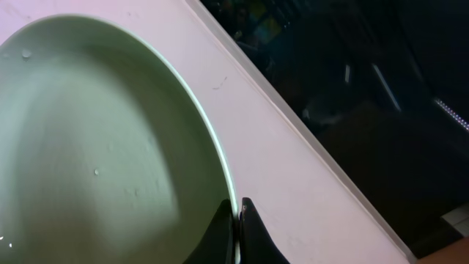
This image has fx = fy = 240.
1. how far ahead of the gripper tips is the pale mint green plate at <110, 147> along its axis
Close to 48 millimeters.
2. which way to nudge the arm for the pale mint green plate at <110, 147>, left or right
I'd say left.
